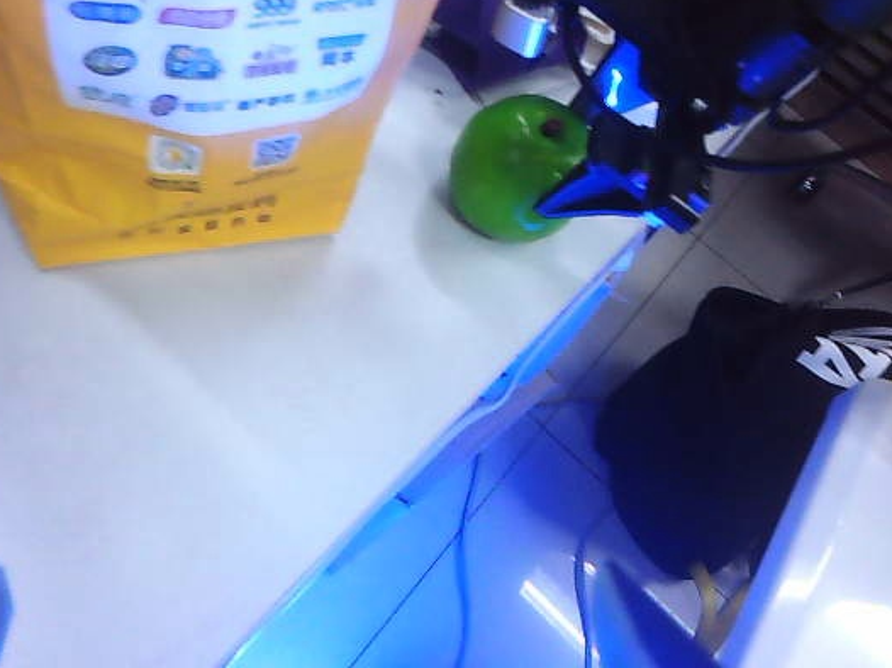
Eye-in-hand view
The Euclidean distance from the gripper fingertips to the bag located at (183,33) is 19.4 centimeters.
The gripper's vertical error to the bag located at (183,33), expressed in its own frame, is 2.4 centimeters up.
